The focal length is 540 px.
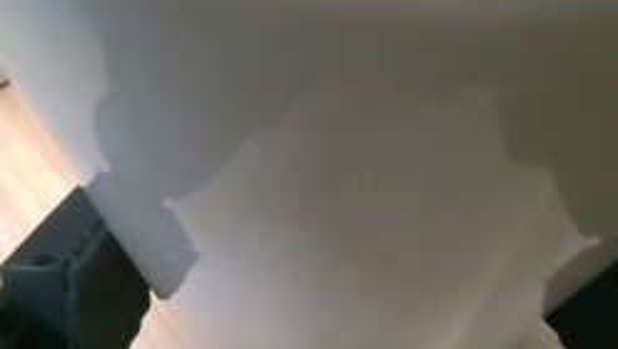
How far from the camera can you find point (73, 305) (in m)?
0.067

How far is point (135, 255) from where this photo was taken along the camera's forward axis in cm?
7.4

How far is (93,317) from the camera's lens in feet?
0.234

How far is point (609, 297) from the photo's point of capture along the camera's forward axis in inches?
3.12

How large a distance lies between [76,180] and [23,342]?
162 mm

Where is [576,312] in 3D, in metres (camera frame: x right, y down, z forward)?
(0.042, 0.022, 0.087)

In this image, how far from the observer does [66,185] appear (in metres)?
0.214

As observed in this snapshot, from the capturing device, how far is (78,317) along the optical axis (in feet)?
0.222

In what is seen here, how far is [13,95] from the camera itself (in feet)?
0.786

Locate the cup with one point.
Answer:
(385, 163)

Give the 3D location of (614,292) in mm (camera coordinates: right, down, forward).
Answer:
(43, 17, 78)

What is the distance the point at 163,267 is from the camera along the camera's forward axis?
0.229 ft
